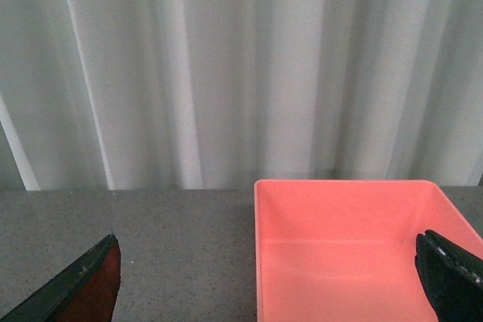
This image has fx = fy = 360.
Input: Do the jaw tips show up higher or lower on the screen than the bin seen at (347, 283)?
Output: higher
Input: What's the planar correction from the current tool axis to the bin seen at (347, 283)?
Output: right by 14.3 centimetres, down by 29.9 centimetres
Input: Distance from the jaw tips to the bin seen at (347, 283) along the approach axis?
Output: roughly 24.6 centimetres
